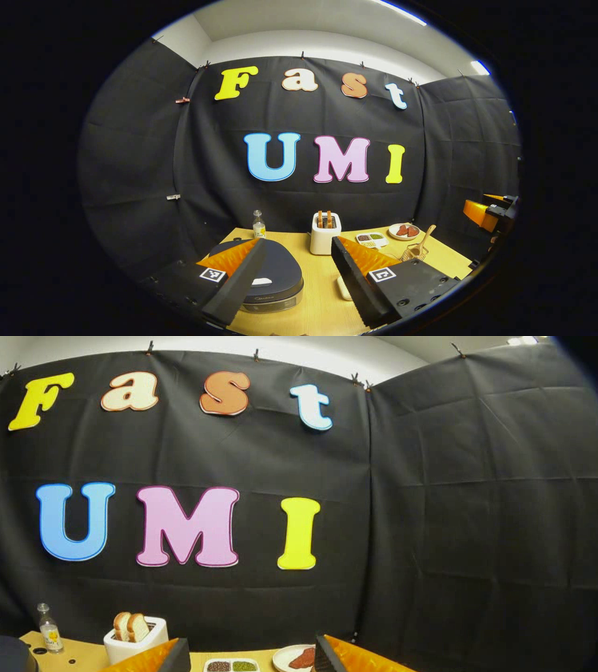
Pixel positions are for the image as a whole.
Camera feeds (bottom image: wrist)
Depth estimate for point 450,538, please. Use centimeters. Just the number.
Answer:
90
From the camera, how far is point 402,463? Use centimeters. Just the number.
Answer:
115
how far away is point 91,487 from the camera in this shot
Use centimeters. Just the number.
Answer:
68
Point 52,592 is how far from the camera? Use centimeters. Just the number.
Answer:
54
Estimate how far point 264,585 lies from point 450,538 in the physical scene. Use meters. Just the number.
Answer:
0.77
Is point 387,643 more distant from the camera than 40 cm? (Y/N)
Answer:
Y
